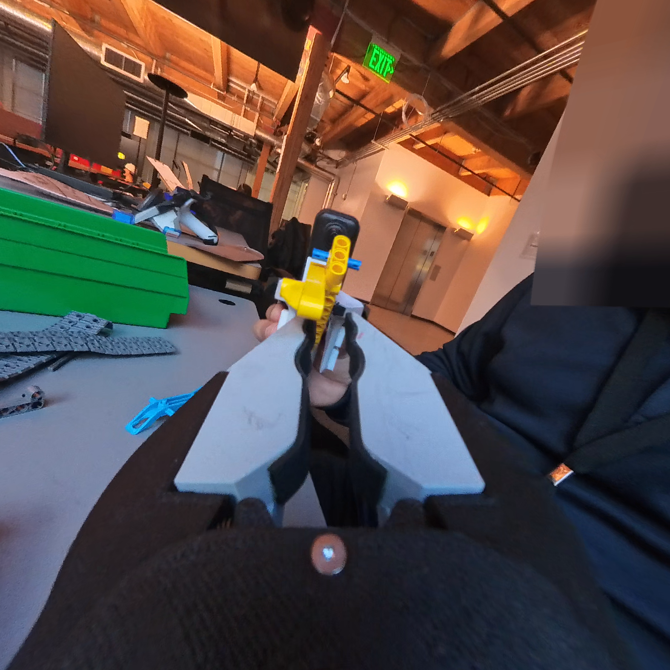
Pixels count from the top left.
Of the grey table at (68, 470) and the spot at pixel (234, 41), the camera is closer to the grey table at (68, 470).
Of the dark jacket at (558, 411) and the small yellow building-toy assembly at (318, 282), the camera is closer to the small yellow building-toy assembly.
Of the spot at pixel (657, 586) and the spot at pixel (292, 294), the camera is closer to the spot at pixel (292, 294).
Of the spot at pixel (543, 48) and the small grey beam at (13, 405), the camera is closer to the small grey beam at (13, 405).
Of the spot at pixel (325, 243) and the spot at pixel (228, 347), the camera is closer to the spot at pixel (325, 243).
Looking through the camera, the spot at pixel (514, 367) is about 31 cm away.
The distance from the dark jacket at (558, 411) to the small grey beam at (13, 405) is 41 cm.
